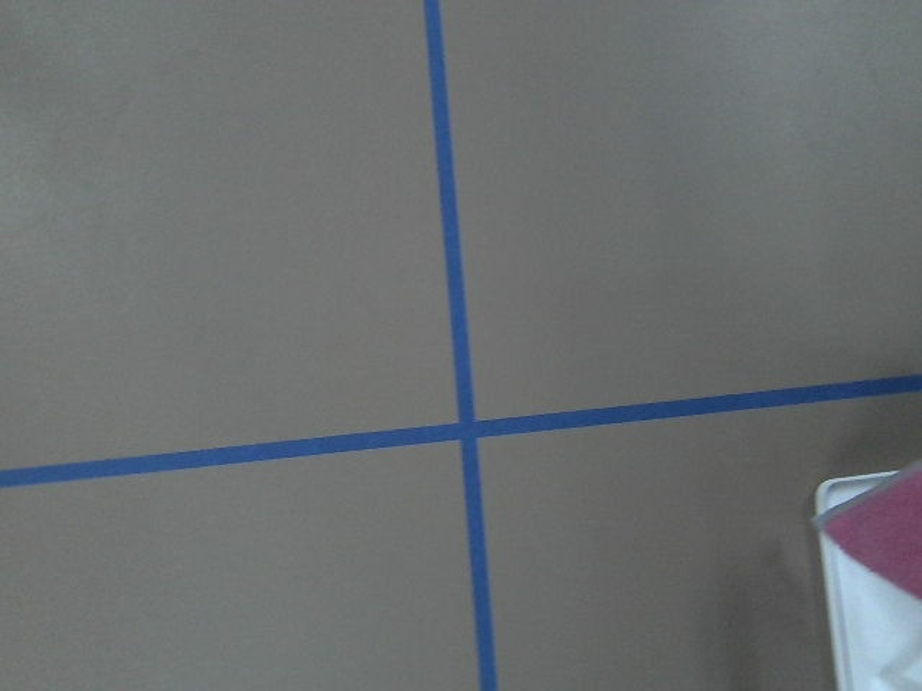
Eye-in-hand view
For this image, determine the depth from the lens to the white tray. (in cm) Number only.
39.5
